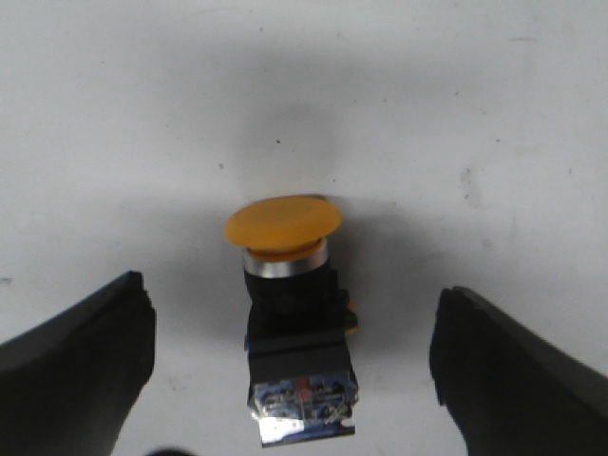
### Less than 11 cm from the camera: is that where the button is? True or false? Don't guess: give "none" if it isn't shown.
false

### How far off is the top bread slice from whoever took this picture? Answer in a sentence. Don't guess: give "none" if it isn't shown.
none

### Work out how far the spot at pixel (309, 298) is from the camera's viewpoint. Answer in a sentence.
The depth is 15.0 cm.

